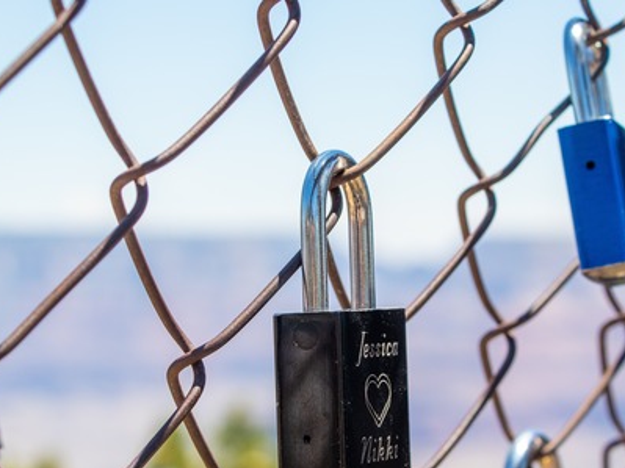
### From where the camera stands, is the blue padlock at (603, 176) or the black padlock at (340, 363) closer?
Looking at the blue padlock at (603, 176) and the black padlock at (340, 363), the camera sits closer to the black padlock.

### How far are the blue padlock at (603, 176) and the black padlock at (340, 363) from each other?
Measured point to point, the blue padlock at (603, 176) and the black padlock at (340, 363) are 129 mm apart.

